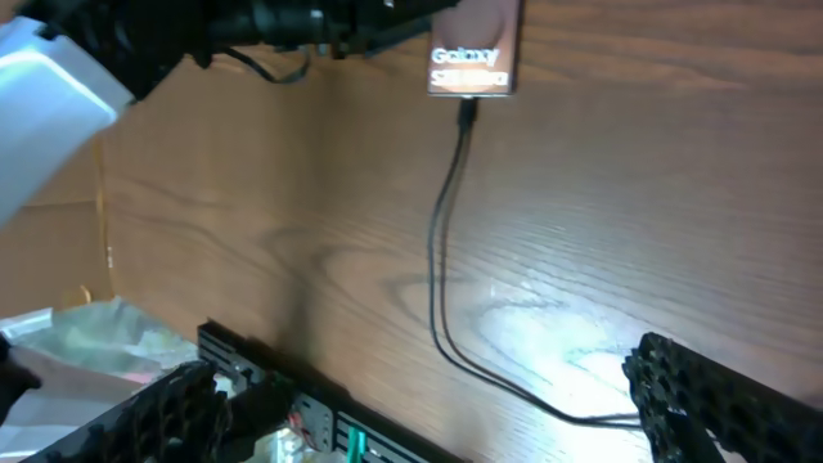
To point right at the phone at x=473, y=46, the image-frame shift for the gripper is up.
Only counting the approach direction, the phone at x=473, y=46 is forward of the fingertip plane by 28.7 cm.
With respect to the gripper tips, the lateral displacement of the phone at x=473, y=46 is 5.0 cm right.
